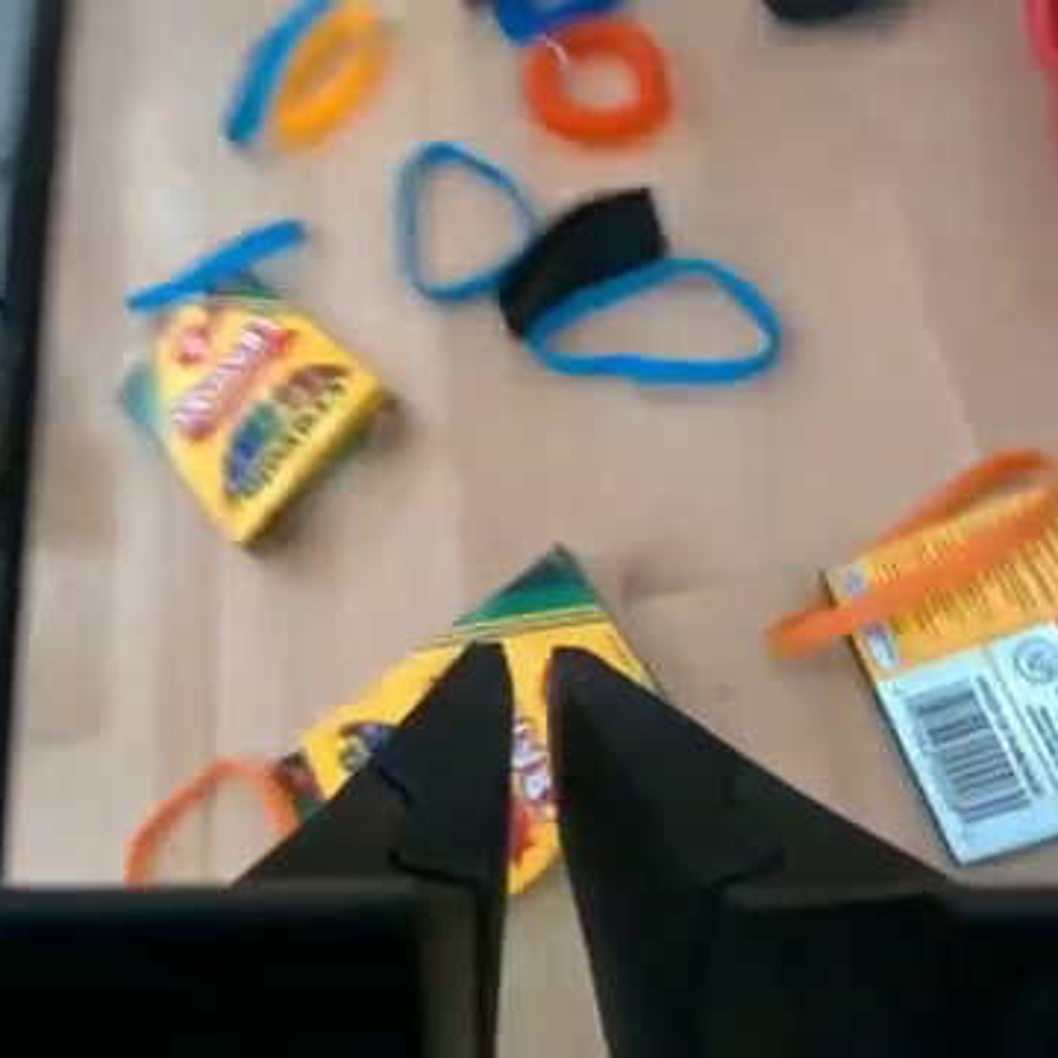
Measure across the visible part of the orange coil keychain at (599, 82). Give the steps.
Actual span ≈ 4.8 cm
Edge pixels: (524, 96), (666, 70)
Span in pixels = √((666 - 524)² + (96 - 70)²) = 144 px
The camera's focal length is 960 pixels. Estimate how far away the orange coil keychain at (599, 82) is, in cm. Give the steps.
Depth = focal length × actual span / span in pixels = 960 × 4.8 / 144 = 32.0 cm
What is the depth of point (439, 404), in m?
0.31
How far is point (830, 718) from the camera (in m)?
0.23
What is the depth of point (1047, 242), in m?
0.24
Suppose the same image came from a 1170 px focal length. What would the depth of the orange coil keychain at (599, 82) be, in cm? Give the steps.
Depth = focal length × actual span / span in pixels = 1170 × 4.8 / 144 = 39.0 cm
